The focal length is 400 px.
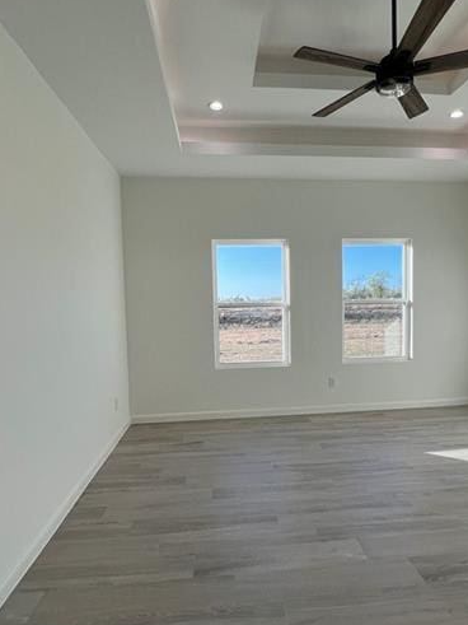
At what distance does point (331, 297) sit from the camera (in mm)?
4725

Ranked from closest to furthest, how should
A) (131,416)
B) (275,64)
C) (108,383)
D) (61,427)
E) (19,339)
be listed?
(19,339)
(61,427)
(275,64)
(108,383)
(131,416)

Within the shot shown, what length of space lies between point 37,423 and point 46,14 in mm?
2013

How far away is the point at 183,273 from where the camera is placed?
465 centimetres

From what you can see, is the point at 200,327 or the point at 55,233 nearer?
the point at 55,233

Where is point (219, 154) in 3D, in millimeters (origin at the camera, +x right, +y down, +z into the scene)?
(-119, -1480, 3930)

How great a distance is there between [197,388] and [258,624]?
3136mm

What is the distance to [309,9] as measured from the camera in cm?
251

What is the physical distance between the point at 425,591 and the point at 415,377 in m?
3.38

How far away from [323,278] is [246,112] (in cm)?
197

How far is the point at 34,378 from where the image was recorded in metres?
2.25

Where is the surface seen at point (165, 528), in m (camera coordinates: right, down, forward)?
(-0.40, 1.30, 2.38)

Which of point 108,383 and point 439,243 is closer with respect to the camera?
point 108,383

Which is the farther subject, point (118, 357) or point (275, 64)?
point (118, 357)

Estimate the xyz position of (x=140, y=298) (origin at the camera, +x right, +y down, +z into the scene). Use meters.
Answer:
(-1.03, -0.14, 4.64)

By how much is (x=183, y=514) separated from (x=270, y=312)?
270cm

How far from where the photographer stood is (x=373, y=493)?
106 inches

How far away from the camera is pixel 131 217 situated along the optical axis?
461 cm

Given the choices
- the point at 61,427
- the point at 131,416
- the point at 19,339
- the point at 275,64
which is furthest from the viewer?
the point at 131,416

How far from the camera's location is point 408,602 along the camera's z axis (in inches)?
65.8

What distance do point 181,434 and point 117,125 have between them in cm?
287

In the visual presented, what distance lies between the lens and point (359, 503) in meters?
2.56

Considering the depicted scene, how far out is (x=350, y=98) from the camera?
265 centimetres
